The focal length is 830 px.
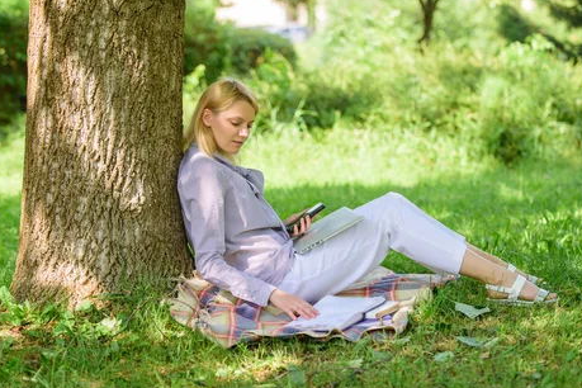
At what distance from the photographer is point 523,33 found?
17526 mm

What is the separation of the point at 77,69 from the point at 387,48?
7.99 metres

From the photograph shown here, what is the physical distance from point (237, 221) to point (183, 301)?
1.51 feet

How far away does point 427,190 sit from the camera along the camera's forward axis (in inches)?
295

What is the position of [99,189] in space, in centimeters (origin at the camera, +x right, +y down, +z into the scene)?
(-90, -2, 387)

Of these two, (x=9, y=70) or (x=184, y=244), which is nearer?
(x=184, y=244)

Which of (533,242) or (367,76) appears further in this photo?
(367,76)

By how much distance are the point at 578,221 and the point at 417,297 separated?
92.1 inches

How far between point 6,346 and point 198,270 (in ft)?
2.94

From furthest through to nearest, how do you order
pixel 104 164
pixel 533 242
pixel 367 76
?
pixel 367 76
pixel 533 242
pixel 104 164

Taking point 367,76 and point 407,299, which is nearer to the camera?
point 407,299

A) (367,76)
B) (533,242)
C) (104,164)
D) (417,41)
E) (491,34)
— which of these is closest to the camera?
(104,164)

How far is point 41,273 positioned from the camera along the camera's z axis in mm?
3940

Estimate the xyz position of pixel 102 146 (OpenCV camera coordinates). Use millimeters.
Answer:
(-887, -223, 3859)

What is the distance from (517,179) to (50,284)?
536cm

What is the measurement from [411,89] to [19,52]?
7.10 metres

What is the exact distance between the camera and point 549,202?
6848mm

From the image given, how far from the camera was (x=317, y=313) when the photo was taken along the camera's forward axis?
378cm

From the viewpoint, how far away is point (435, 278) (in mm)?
4349

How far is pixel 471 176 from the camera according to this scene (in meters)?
8.45

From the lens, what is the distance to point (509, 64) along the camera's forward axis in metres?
10.5

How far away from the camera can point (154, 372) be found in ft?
11.1

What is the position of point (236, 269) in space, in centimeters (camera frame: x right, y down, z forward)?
(-25, 35, 383)
